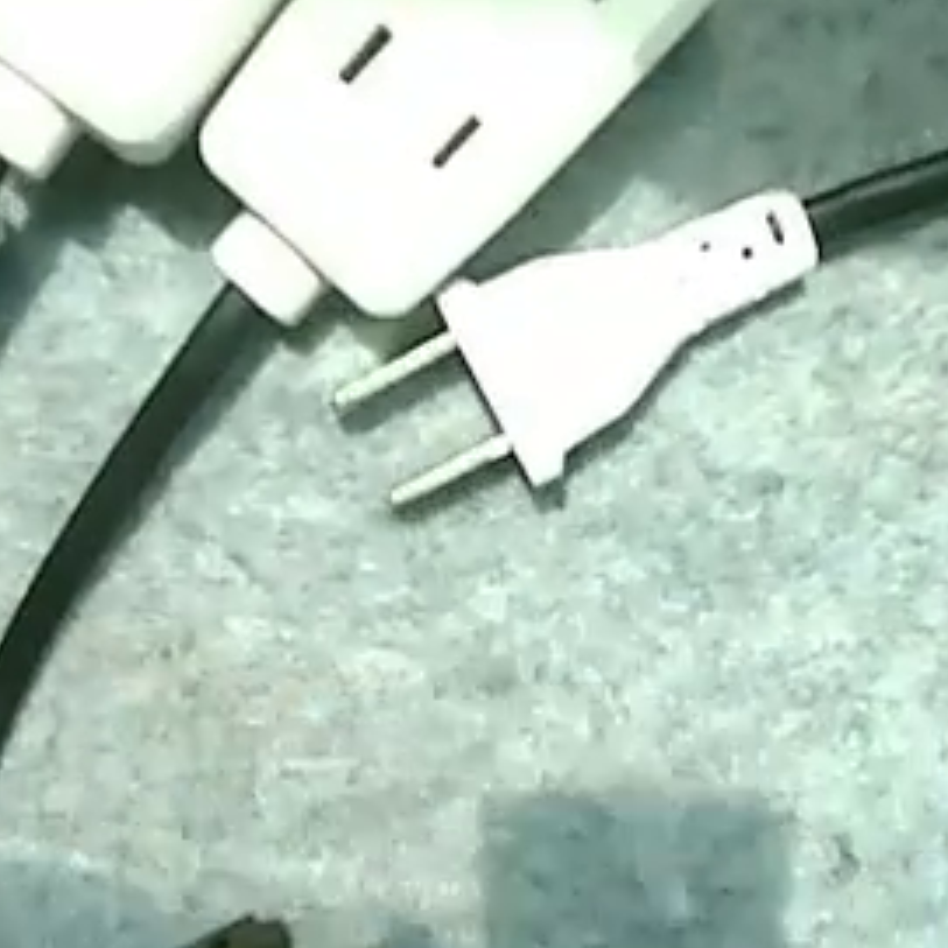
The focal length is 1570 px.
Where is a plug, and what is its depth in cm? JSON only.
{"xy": [606, 337], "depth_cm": 17.1}
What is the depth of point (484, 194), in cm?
15.6
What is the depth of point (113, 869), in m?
0.195
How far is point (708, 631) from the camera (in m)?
0.187
